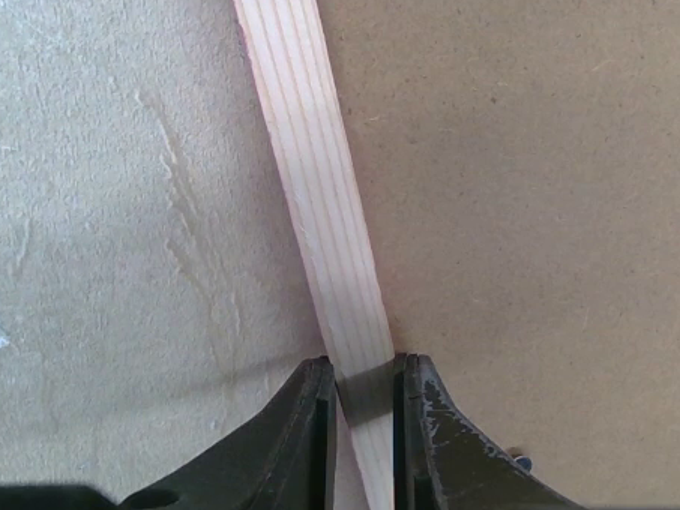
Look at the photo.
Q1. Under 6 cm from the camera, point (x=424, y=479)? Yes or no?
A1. No

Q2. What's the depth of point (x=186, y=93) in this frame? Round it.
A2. It's roughly 14 cm from the lens.

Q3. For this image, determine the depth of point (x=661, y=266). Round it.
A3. It's about 16 cm away.

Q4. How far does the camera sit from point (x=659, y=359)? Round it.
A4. Roughly 17 cm.

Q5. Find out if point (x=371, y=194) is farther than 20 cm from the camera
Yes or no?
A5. No

